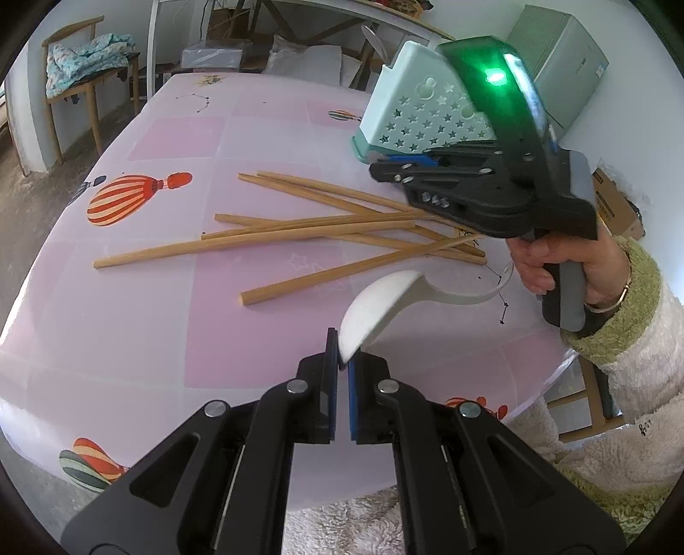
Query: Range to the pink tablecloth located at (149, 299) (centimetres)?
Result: 12
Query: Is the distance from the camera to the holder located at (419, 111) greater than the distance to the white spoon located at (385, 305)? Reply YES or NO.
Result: YES
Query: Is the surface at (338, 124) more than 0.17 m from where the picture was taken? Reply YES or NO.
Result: YES
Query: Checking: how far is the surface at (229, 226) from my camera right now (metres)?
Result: 0.16
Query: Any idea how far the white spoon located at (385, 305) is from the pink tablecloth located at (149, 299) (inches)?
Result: 5
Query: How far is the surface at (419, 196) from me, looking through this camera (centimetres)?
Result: 14
